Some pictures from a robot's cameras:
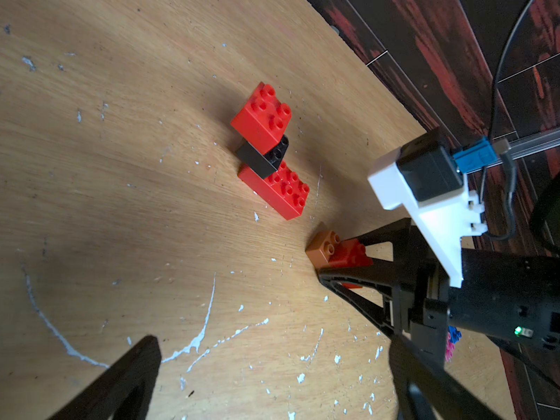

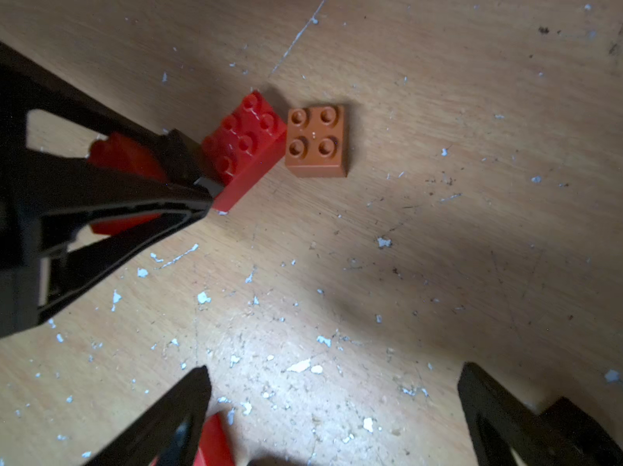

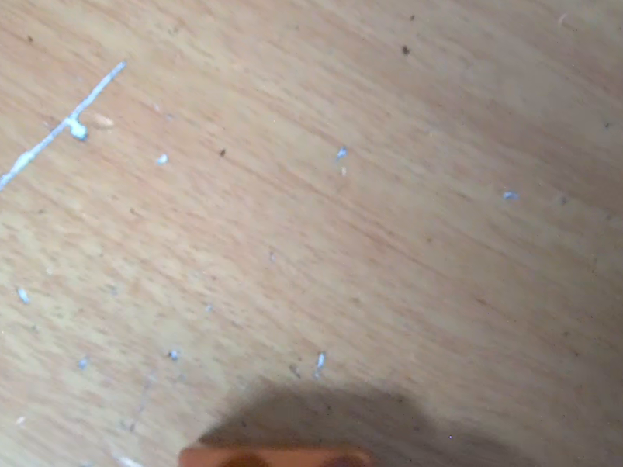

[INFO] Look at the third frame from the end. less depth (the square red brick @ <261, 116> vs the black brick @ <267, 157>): the square red brick
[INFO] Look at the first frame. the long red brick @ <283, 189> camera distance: 0.207 metres
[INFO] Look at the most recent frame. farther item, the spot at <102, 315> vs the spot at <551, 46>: the spot at <551, 46>
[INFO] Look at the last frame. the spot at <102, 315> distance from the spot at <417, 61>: 0.087 metres
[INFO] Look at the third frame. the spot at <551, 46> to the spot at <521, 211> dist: 0.038 metres
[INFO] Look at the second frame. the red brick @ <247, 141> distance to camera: 0.145 metres
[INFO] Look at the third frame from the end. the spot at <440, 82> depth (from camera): 0.504 metres
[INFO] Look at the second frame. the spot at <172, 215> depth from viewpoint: 0.128 metres
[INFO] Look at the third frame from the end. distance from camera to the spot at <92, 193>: 0.133 metres
